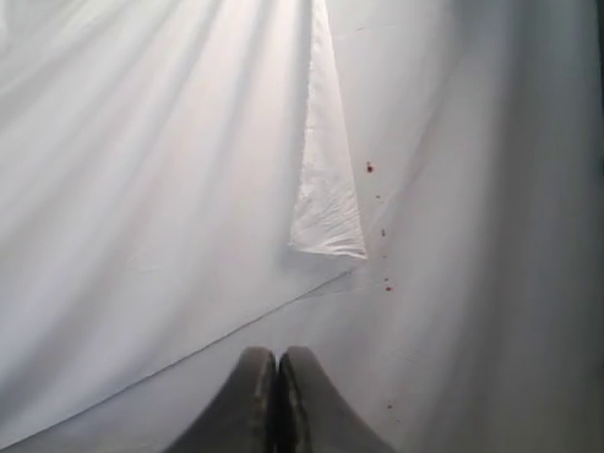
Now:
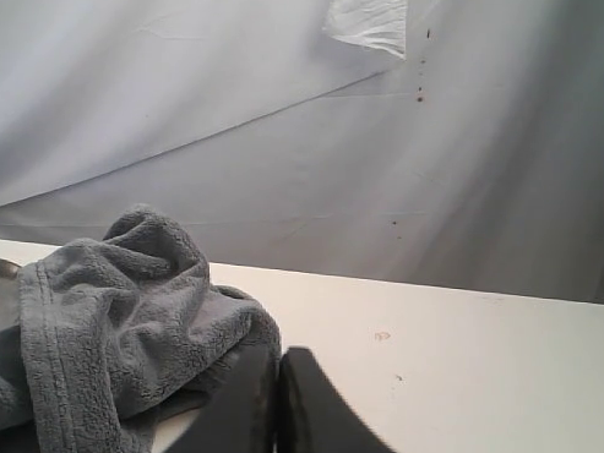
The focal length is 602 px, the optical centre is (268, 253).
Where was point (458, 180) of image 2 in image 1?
[441, 357]
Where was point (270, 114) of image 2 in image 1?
[253, 322]
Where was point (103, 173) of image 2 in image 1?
[100, 401]
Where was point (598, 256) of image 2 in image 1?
[593, 411]
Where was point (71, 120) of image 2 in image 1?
[66, 356]
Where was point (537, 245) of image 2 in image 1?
[532, 409]
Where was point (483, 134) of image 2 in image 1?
[453, 311]
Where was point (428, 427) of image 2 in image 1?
out of view
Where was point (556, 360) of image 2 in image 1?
out of view
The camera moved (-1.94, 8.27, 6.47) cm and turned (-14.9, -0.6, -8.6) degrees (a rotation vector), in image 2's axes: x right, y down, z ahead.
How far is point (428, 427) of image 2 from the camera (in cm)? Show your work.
In image 1: out of view, so can't triangulate
Depth ≈ 45.7 cm
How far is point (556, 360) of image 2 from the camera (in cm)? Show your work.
In image 1: out of view, so can't triangulate
Depth ≈ 56.2 cm
